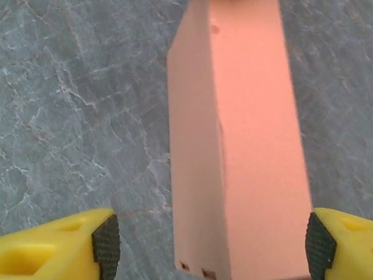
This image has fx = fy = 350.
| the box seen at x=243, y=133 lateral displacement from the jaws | right: 0.013 metres |
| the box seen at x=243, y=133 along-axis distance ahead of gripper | 0.059 metres |
